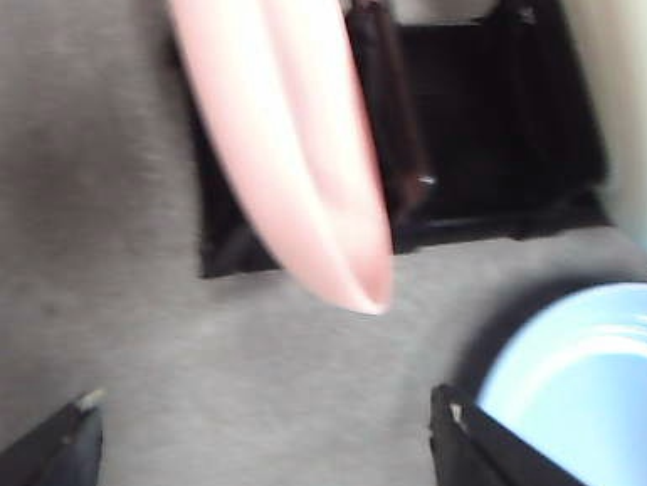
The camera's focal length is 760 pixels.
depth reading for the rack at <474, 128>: 397mm
